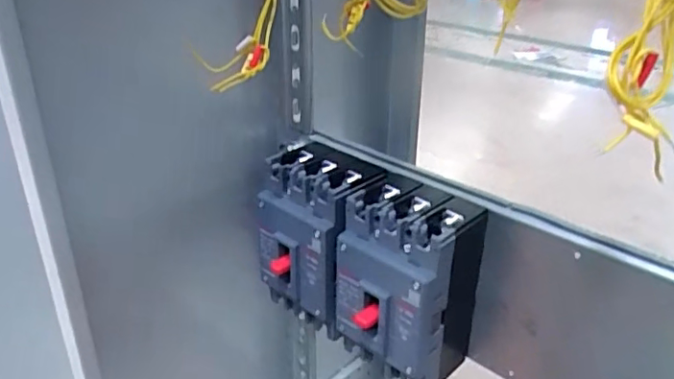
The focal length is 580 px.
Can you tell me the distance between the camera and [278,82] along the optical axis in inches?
19.80

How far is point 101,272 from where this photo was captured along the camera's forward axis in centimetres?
68.7

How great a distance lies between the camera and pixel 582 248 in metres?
0.334

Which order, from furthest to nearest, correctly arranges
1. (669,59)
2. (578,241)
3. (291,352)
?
1. (291,352)
2. (578,241)
3. (669,59)

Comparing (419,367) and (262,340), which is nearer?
(419,367)

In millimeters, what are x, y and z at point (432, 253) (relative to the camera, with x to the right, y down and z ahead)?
(58, 39, 347)

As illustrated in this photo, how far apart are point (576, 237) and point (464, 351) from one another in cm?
13.4

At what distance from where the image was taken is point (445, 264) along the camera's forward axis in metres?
0.346

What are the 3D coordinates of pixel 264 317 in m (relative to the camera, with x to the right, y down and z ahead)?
(-0.082, 0.144, 0.649)

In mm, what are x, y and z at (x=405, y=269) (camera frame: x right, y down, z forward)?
(42, 49, 356)

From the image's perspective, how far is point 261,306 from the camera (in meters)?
0.645

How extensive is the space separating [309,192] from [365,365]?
40.7cm

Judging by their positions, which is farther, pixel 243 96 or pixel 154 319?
pixel 154 319

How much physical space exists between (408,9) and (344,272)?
177 mm

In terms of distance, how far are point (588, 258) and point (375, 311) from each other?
0.135 metres

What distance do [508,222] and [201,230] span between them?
1.247ft

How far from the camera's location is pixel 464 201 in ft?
1.236

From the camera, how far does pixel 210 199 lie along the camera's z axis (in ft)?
2.018

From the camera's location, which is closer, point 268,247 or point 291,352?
point 268,247

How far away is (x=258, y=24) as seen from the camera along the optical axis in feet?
1.145

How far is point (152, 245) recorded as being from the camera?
665 mm

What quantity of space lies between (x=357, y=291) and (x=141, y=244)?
37.0 centimetres

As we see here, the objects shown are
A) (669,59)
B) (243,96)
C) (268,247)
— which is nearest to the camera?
(669,59)
